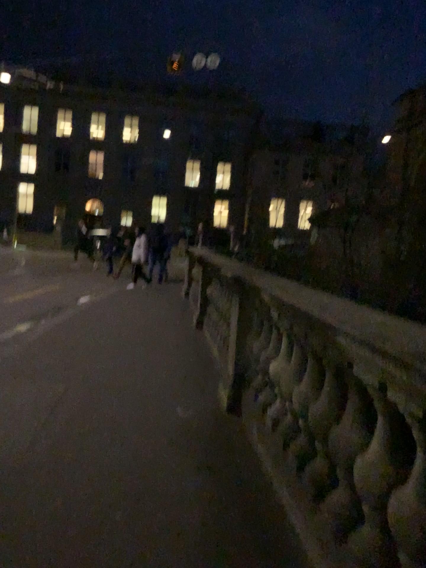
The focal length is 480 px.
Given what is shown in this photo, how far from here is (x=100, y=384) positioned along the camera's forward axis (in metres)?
4.34

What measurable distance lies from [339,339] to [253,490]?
1.45 metres

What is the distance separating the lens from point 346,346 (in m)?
1.51

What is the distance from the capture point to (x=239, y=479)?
271 centimetres

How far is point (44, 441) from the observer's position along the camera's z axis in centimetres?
312

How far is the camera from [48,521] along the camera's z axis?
2.24 meters

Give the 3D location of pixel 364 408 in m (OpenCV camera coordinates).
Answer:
(0.56, 0.48, 1.75)

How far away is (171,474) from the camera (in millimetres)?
2732

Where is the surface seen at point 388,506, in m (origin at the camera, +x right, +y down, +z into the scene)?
(0.51, 0.66, 1.38)

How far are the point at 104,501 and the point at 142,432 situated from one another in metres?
0.90

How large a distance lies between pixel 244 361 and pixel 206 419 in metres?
0.53

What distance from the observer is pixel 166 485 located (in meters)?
2.60

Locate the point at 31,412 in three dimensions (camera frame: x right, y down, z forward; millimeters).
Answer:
(-1378, 1027, 3623)

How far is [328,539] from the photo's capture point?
1839mm

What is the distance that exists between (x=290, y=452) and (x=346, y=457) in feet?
2.22

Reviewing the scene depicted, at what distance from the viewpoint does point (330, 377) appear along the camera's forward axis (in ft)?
6.86
